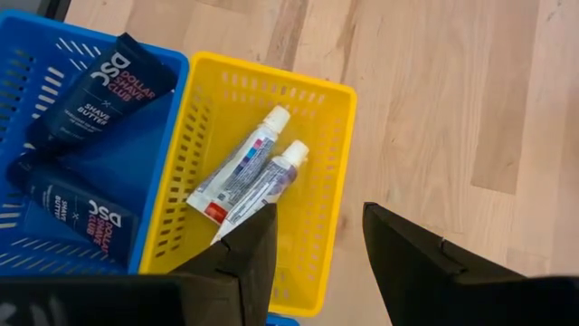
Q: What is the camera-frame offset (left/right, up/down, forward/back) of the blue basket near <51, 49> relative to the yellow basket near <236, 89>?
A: 12.0 centimetres to the left, 2.1 centimetres up, 2.4 centimetres back.
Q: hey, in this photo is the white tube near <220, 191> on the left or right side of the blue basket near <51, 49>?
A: Right.
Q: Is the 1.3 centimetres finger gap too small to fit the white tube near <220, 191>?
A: Yes.
